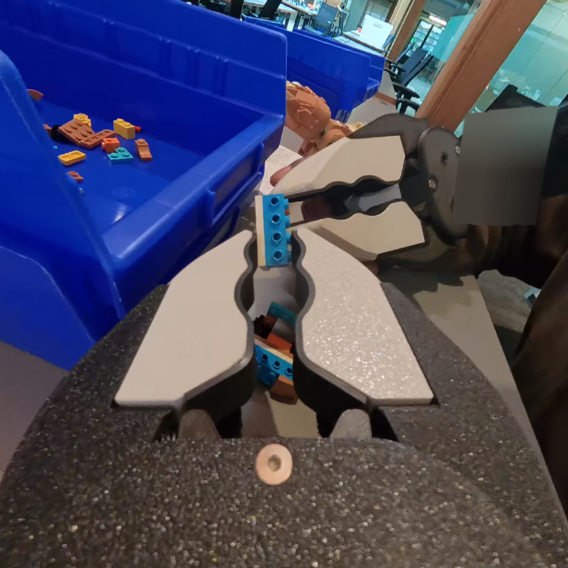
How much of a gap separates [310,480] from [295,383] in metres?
0.033

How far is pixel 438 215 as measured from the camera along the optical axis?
0.184 meters

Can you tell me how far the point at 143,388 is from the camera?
0.221 ft

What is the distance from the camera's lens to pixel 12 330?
136 millimetres

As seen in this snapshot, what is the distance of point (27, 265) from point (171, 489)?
7.6cm

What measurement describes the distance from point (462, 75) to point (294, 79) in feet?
3.643

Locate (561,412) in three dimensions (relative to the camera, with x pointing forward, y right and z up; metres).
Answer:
(0.263, 0.223, -0.100)

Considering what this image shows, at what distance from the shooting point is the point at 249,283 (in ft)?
0.338

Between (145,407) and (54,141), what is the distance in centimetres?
24.7

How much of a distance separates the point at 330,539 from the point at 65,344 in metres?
0.124

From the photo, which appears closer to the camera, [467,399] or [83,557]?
[83,557]

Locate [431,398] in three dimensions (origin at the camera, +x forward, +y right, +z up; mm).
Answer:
(67, 30, -23)

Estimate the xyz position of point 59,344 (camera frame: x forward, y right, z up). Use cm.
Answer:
(12.7, -9.2, -2.4)

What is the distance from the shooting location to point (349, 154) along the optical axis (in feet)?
0.509

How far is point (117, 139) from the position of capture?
24.1 centimetres

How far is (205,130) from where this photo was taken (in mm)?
247

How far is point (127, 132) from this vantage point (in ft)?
0.786

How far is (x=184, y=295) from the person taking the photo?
9.1cm

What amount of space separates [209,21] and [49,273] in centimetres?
21.9
